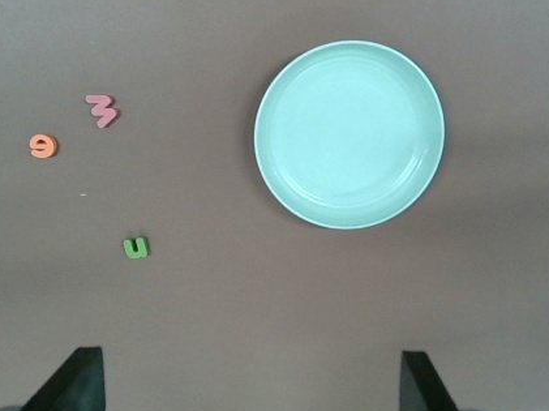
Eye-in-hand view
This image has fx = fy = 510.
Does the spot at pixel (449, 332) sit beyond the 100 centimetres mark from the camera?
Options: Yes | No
No
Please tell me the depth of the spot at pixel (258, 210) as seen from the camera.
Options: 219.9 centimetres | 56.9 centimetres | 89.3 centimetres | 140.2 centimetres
56.9 centimetres
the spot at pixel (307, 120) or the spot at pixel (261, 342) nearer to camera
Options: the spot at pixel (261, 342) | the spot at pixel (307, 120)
the spot at pixel (307, 120)
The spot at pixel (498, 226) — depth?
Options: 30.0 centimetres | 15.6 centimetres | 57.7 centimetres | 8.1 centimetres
57.7 centimetres
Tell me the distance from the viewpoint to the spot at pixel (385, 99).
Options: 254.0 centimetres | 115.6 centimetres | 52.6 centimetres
52.6 centimetres
